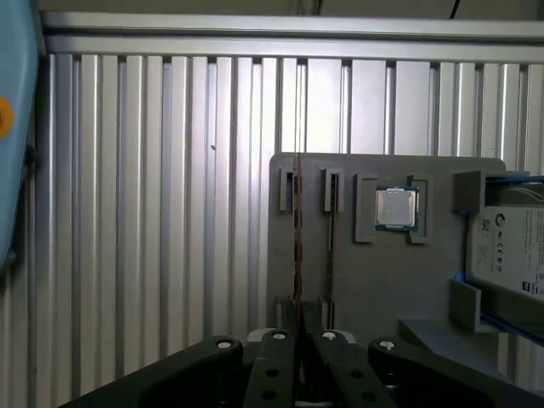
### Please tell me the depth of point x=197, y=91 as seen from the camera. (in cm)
29.4 centimeters

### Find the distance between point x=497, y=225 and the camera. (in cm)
24.9 centimeters

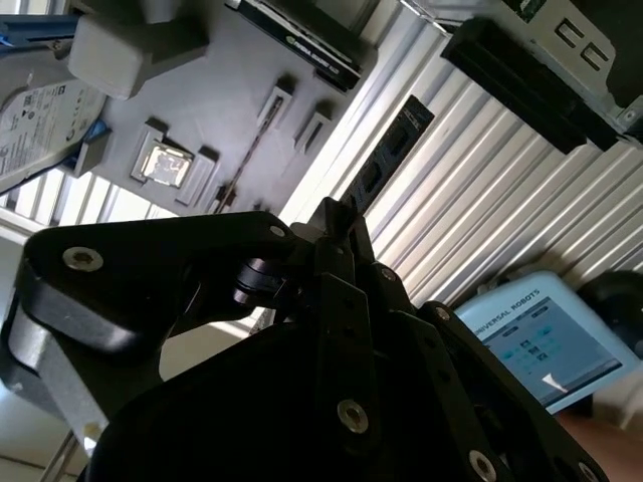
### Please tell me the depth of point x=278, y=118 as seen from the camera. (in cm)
31.1 centimeters

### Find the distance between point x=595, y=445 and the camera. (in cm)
60.9 centimeters

